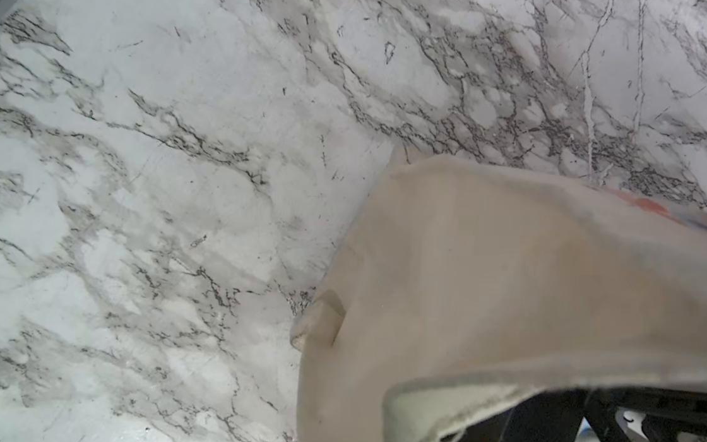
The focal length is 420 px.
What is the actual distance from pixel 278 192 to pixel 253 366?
10.5cm

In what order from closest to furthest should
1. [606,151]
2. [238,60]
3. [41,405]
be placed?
[41,405] < [238,60] < [606,151]

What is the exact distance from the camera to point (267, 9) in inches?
11.93

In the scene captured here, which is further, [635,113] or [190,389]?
[635,113]

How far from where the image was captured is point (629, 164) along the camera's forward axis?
34.0 cm

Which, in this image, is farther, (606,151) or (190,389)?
(606,151)

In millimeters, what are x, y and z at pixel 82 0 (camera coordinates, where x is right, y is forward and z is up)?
(-171, 281, 130)

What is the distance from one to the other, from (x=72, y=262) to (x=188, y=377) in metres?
0.092

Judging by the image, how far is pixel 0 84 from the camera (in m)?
0.264

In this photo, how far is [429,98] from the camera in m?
0.315

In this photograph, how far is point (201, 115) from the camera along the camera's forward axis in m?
0.283

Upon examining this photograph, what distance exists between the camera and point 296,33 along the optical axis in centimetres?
30.4

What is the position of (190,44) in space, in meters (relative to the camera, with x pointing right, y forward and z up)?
(-0.107, 0.289, 0.108)

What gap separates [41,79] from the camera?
0.882 ft

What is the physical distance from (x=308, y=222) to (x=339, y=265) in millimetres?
36

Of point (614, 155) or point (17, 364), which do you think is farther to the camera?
point (614, 155)

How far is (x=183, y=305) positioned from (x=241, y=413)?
0.234 ft

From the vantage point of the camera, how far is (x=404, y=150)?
12.01 inches

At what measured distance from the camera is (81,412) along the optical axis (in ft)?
0.799

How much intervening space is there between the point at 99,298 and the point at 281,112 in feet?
0.509

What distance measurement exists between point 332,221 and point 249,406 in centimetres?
12.1

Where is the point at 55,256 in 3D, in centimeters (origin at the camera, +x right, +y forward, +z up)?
(-17.4, 25.4, -2.0)

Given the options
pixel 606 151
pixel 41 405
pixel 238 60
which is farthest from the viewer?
pixel 606 151
